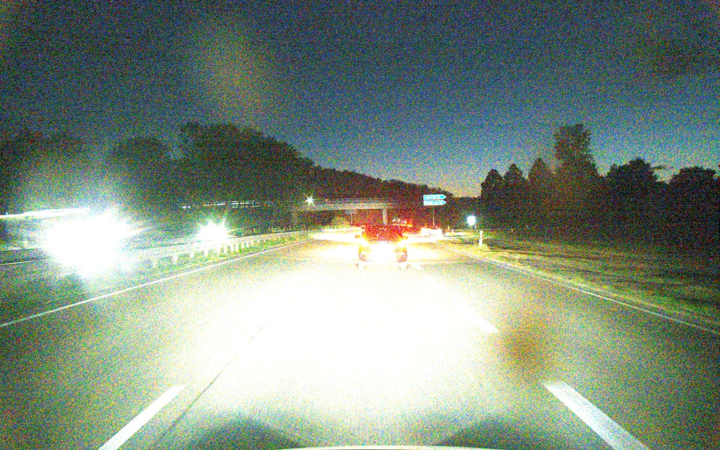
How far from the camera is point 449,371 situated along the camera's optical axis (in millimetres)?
6441

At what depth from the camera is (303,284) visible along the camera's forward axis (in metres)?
15.3

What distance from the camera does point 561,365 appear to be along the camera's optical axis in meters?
6.79

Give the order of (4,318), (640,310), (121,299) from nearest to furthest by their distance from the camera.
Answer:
(4,318) → (640,310) → (121,299)

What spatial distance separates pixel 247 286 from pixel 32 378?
346 inches

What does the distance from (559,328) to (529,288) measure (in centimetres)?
568

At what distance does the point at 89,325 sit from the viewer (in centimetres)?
895

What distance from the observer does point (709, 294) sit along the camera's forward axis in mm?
12774

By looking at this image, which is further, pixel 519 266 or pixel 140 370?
pixel 519 266

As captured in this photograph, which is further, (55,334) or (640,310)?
(640,310)

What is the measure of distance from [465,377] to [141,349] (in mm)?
3880

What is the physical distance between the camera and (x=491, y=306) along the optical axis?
455 inches

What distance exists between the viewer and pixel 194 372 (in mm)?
6238

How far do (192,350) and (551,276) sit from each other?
13190 mm

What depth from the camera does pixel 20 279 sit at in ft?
35.7

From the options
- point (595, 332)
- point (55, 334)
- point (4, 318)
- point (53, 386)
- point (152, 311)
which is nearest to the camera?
point (53, 386)

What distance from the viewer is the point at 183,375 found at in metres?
6.12

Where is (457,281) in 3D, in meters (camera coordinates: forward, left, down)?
(16.54, -2.51, 1.56)

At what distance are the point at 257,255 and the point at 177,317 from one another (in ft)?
59.8

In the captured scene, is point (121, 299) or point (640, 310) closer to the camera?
point (640, 310)

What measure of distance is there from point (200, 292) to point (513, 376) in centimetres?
843

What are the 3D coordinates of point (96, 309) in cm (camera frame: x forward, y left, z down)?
(1055, 469, 146)

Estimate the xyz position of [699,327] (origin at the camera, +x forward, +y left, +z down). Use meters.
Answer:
(9.23, -5.08, 1.55)
